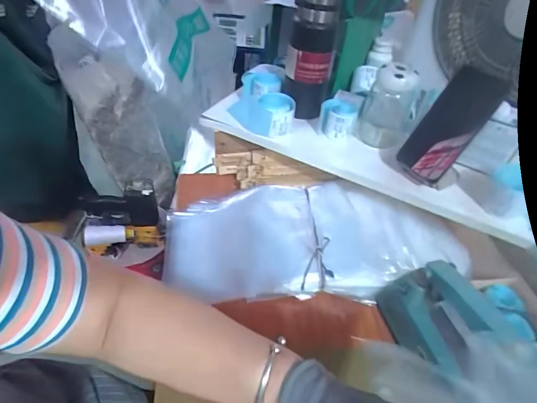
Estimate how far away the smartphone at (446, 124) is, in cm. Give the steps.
Opposite edges: (491, 75), (415, 177)
Physical size across the view ≈ 18.6 cm
Size in pixels = √((491 - 415)² + (177 - 75)²) = 127 px
Focal length ≈ 340 px
Depth = focal length × physical size / size in pixels = 340 × 18.6 / 127 = 49.8 cm
